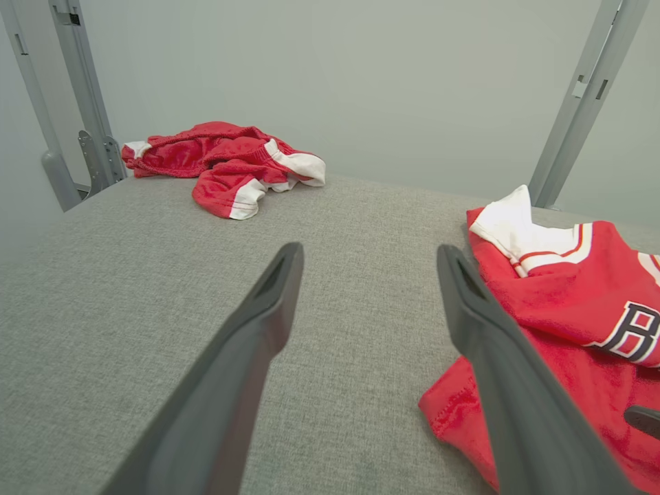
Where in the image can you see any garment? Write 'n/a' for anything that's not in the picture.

(603, 309)

